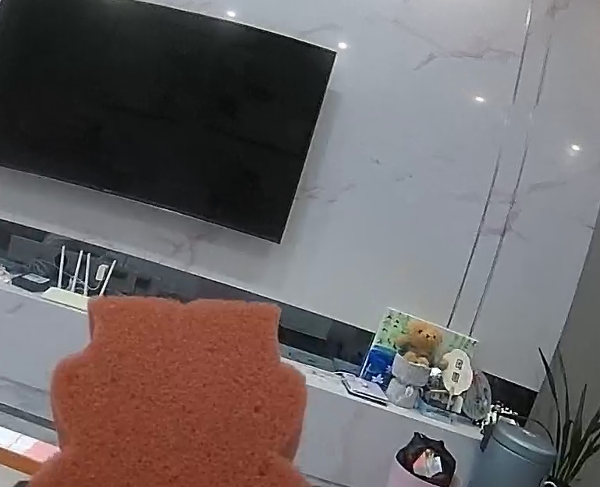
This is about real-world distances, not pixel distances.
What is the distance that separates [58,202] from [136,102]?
18.17 inches

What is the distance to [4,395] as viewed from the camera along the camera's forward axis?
1.612m

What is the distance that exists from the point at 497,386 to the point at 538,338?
0.825ft

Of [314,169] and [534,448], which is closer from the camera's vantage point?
[534,448]

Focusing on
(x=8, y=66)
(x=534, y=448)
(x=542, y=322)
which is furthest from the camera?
(x=542, y=322)

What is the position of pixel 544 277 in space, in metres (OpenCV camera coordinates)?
(0.953, 0.091, 2.139)

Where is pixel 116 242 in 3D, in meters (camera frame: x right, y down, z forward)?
(-0.638, -0.013, 1.997)

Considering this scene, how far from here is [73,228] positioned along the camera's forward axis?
6.490 ft

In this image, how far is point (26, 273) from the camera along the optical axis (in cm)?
191.8

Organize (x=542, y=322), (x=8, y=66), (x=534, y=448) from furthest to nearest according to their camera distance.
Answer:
(x=542, y=322), (x=8, y=66), (x=534, y=448)

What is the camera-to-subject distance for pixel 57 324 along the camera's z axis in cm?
173.1

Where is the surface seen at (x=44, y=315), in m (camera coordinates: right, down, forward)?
(-0.805, 0.215, 1.724)

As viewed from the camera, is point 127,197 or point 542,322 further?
point 542,322

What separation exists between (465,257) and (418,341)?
1.170ft

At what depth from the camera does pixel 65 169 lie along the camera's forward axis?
1.867m

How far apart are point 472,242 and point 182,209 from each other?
1.039 metres

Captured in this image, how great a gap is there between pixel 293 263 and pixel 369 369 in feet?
1.520

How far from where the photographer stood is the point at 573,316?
2160mm

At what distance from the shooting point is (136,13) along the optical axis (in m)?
1.853

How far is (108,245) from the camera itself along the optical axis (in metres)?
1.994

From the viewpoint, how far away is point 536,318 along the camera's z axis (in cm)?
214.5

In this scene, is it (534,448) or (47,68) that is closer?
(534,448)

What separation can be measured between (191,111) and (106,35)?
40.5 cm
